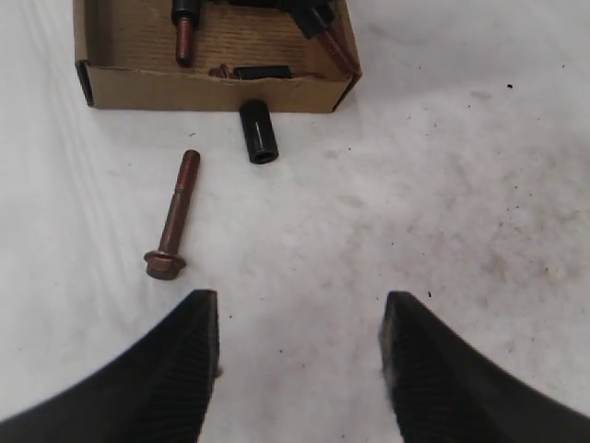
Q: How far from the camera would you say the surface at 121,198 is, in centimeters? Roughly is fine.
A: 24 centimeters from the camera.
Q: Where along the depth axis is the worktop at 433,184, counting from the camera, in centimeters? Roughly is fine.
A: Maybe 30 centimeters.
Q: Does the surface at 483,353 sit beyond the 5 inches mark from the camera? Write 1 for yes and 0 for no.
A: 1
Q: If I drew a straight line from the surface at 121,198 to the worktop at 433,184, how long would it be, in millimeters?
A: I'd say 194 millimeters.
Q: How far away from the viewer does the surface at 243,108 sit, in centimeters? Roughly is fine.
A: Roughly 27 centimeters.
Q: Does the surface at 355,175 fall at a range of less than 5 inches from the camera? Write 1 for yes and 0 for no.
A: 0
